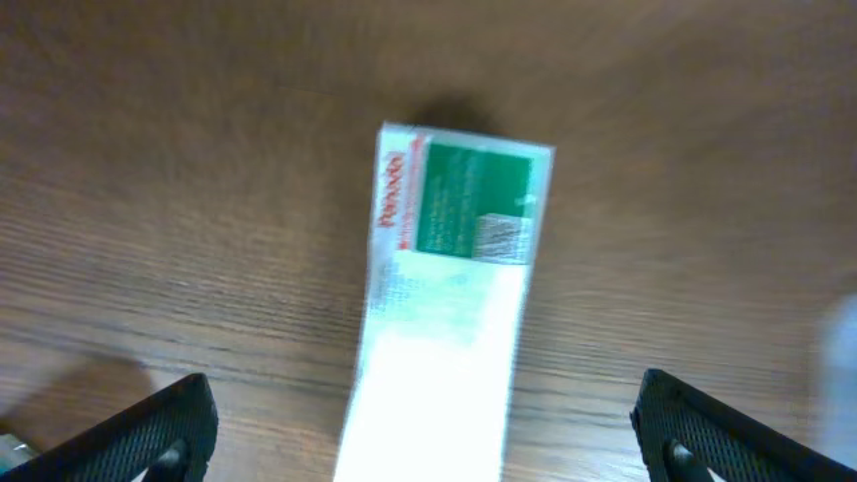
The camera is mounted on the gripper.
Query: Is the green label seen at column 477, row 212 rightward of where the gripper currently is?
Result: yes
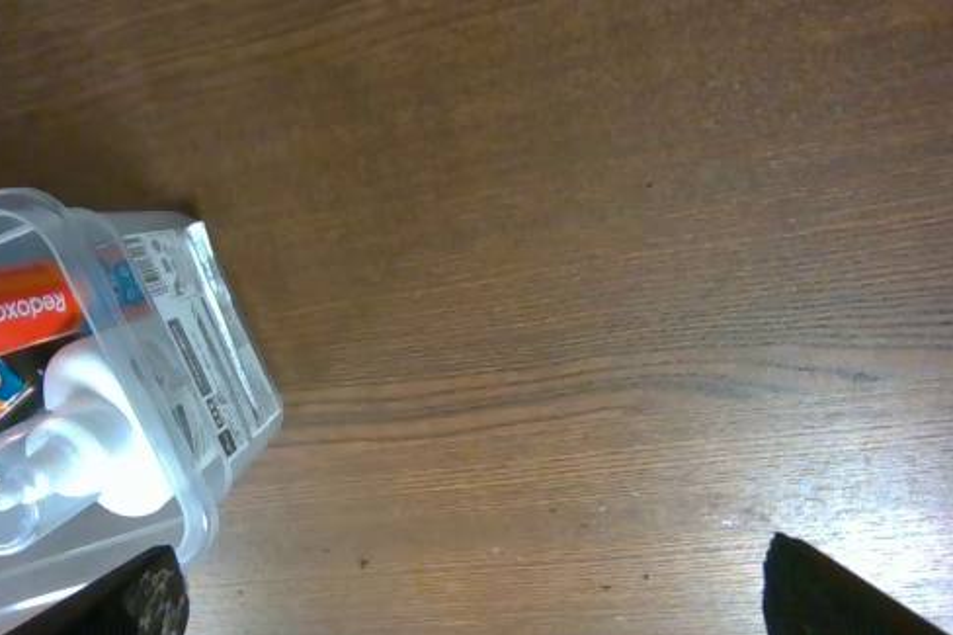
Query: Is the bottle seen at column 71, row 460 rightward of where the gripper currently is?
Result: no
